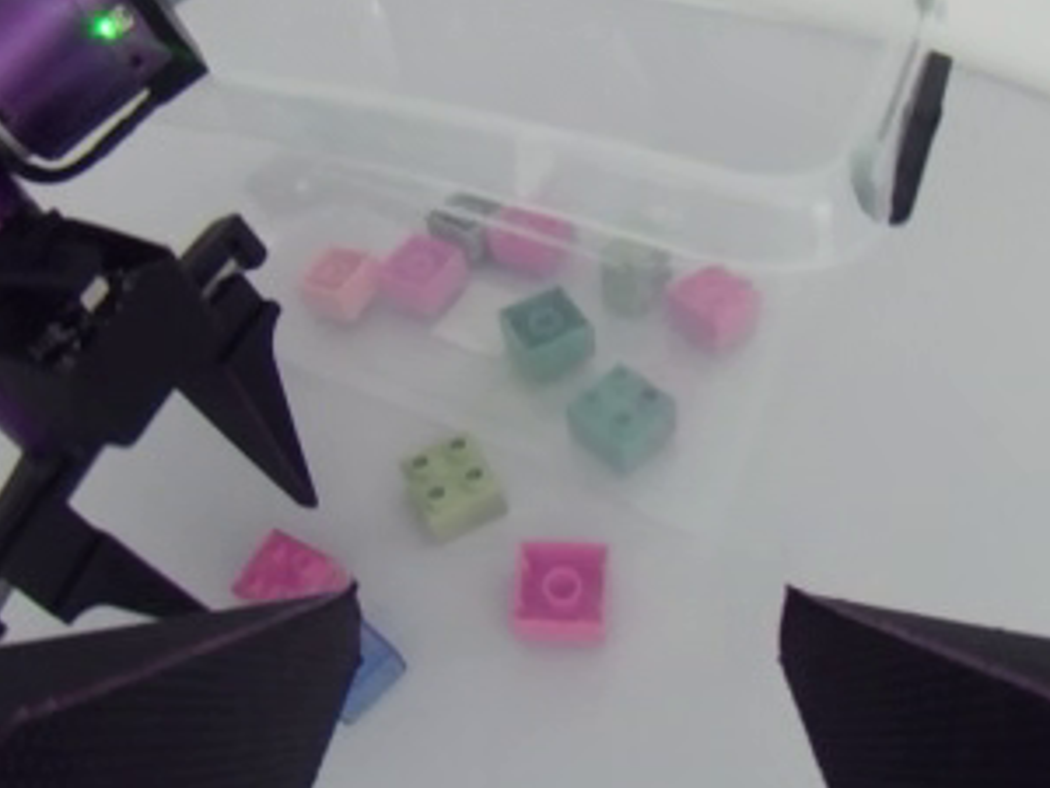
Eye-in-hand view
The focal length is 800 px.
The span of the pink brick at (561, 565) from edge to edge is 3.0 centimetres.
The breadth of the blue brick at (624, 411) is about 3.6 centimetres.
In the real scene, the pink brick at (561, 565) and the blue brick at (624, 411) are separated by 6.6 centimetres, point to point.
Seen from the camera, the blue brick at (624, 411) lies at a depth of 30.8 centimetres.
